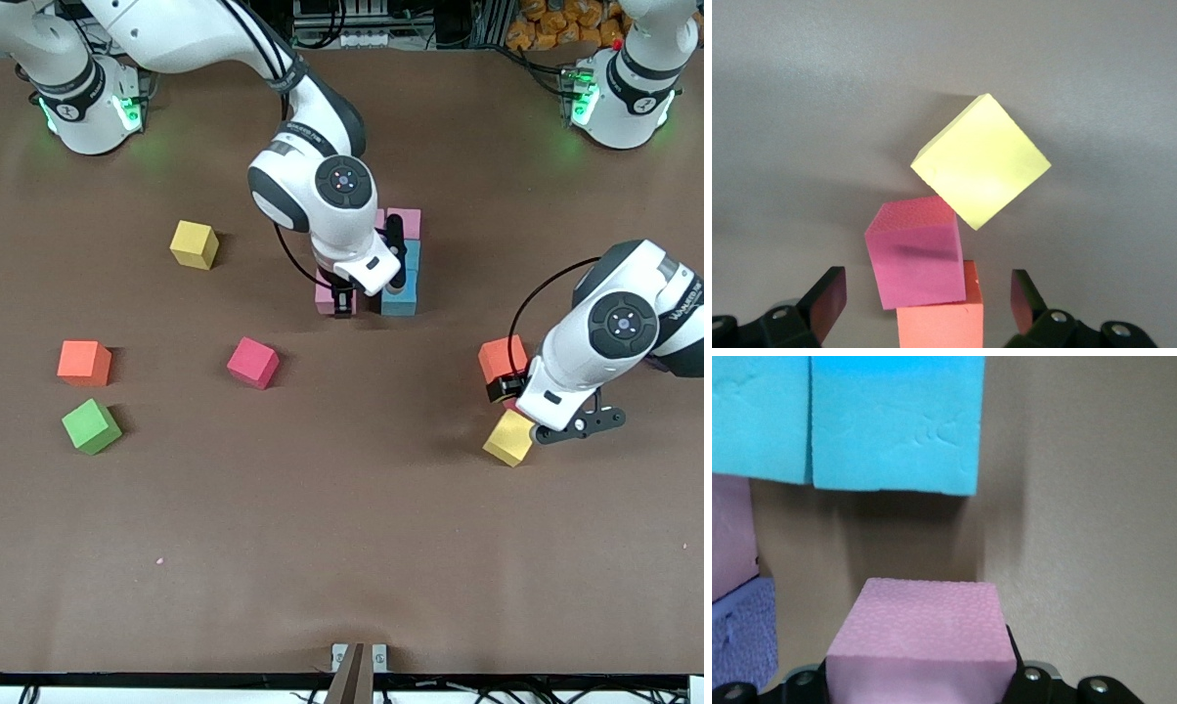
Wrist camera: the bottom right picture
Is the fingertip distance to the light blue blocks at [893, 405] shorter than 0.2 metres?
Yes
